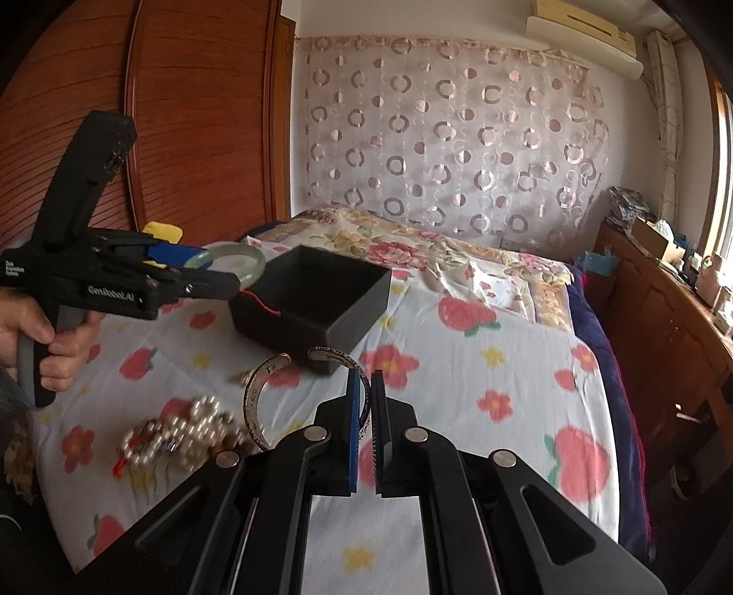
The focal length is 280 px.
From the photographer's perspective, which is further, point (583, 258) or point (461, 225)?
point (461, 225)

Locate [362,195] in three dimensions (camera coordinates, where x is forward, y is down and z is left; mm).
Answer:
(2076, -884, 25)

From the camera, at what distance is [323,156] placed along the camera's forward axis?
1.999 meters

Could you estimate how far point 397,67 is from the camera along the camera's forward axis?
1431 mm

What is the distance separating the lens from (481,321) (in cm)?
33.0

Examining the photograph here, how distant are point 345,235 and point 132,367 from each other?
1070mm

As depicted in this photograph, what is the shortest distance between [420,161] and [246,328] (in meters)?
1.922

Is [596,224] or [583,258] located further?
[596,224]

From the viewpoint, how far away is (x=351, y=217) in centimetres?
136.4

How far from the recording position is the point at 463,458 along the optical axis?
0.229 feet

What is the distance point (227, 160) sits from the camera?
952 millimetres

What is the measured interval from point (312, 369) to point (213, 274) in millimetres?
126

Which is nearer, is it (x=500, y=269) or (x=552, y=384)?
(x=552, y=384)

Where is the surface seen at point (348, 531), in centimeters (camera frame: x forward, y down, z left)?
(13.8, 14.1, 1.1)

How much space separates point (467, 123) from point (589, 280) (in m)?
1.285

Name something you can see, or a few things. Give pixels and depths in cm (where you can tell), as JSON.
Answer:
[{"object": "bangle", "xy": [257, 261]}, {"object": "box", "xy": [316, 297], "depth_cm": 34.3}, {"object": "silver cuff bracelet", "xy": [254, 402]}]

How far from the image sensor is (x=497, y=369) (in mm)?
263

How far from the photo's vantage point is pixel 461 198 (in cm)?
182.6
